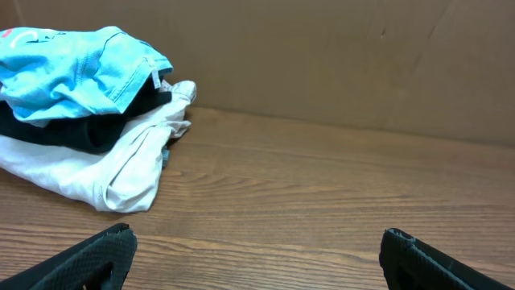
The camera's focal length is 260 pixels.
If a spotlight crossed the photo starting at the left edge, would it light the black garment at column 88, row 134 after or before lighting the centre? before
Sorting detections by x descending, would the black garment at column 88, row 134 come before or after an object sitting exactly at the image centre? after
